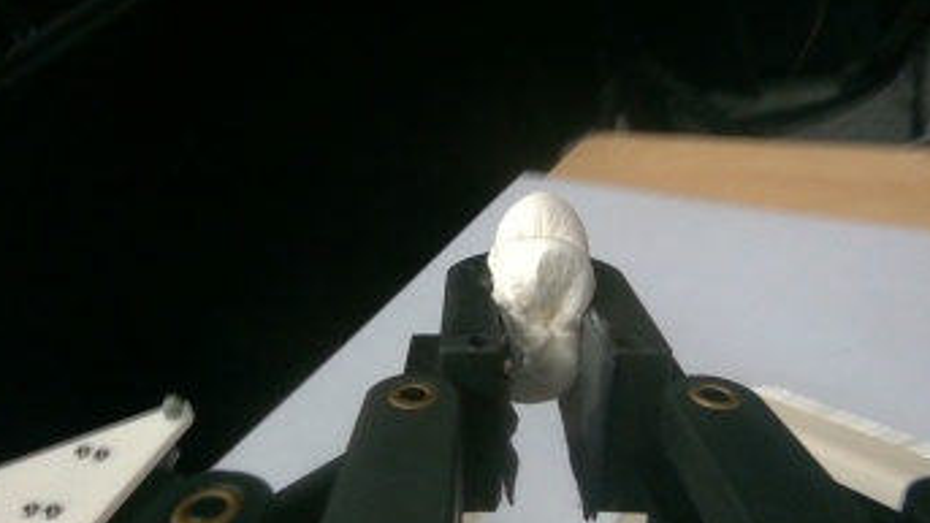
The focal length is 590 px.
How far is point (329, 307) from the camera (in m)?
1.17
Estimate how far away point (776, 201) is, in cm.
42.8
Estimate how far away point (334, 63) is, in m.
1.09
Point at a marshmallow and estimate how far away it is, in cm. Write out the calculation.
Location: (540, 275)
Opposite edges: (496, 305), (595, 287)
Size in pixels = sqrt((595 - 496)**2 + (305 - 287)**2) = 101 px
Physical size ~ 1.6 cm
Distance = focal length * physical size / size in pixels = 590 * 1.6 / 101 = 9.3 cm
